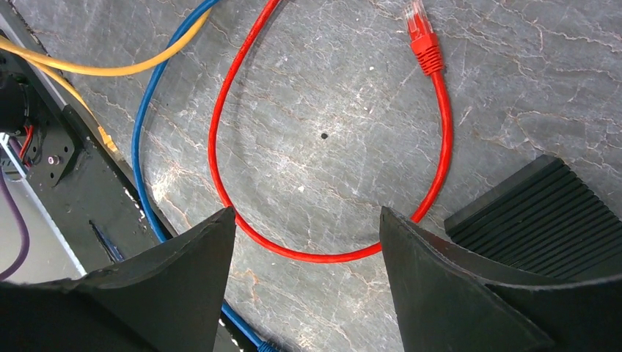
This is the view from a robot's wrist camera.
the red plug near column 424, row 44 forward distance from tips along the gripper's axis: 94 millimetres
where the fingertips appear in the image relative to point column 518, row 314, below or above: above
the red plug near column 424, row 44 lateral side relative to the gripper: right
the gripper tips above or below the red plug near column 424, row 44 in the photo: below
